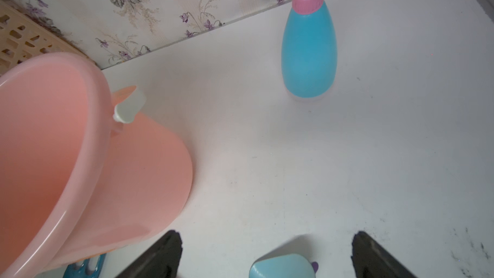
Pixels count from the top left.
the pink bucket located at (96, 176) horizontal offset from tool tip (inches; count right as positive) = -5.1
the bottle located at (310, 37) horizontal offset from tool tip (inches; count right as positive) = 2.1
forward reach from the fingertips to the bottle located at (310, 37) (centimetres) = 17.0
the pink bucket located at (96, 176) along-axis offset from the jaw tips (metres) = 0.050
